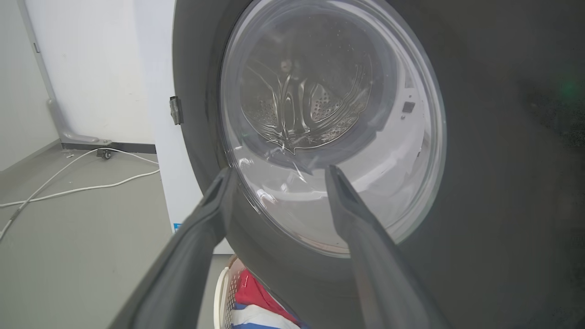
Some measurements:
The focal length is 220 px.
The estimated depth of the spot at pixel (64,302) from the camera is 0.495 m.
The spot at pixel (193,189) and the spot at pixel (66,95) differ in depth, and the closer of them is the spot at pixel (193,189).
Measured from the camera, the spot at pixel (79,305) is 0.493 m away.
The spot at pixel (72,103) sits 0.928 m from the camera.
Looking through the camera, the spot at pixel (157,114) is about 0.407 m away.
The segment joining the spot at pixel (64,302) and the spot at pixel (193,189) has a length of 0.417 m.
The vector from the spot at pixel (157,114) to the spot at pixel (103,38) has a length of 0.724 m.
